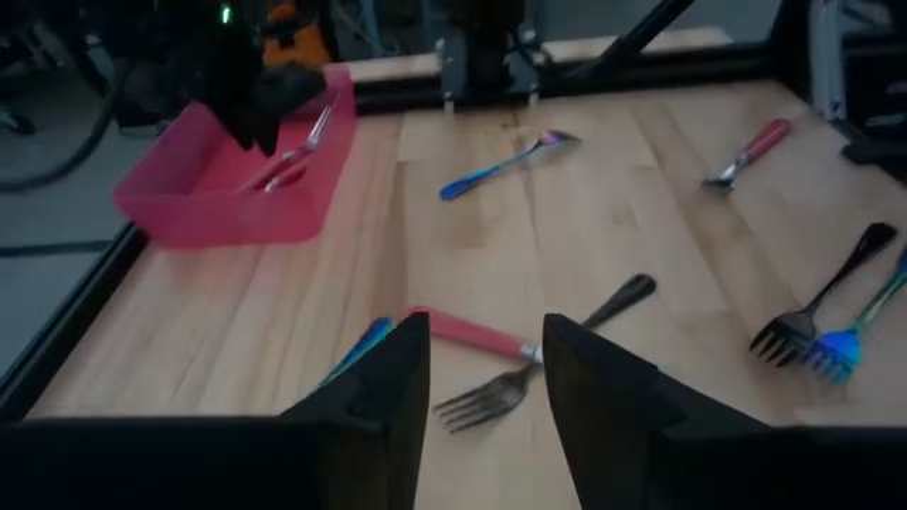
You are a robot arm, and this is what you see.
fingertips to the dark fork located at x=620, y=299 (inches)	11
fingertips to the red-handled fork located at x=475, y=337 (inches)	9
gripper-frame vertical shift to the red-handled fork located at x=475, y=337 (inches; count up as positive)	-4
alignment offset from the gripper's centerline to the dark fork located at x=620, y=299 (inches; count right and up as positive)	(5, -4)
